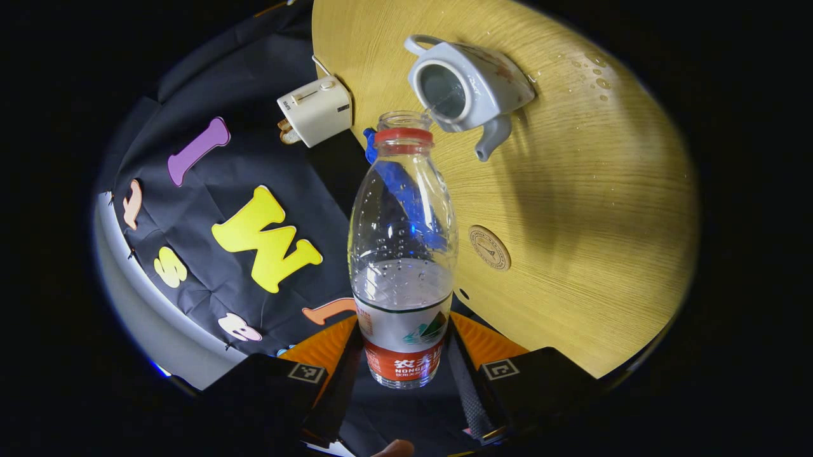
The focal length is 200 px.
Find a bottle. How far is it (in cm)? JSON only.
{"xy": [402, 242], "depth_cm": 8.7}
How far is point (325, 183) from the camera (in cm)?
58.4
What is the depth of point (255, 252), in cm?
56.6
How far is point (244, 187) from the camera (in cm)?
50.6
